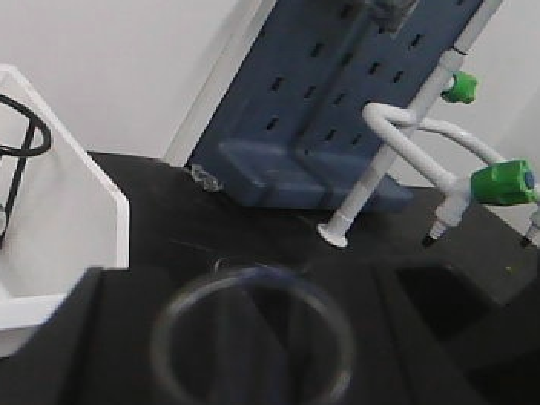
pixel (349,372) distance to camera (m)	0.085
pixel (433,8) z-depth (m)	1.000
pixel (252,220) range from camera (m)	0.906
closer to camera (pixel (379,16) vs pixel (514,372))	pixel (514,372)
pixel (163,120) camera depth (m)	0.882
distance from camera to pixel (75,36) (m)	0.747
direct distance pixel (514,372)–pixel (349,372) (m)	0.155
